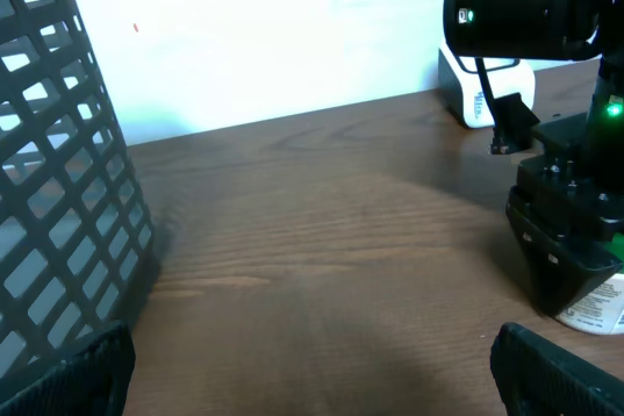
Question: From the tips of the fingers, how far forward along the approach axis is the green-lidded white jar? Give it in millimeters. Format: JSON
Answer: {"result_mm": 101}

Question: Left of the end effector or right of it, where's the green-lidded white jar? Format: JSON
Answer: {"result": "right"}

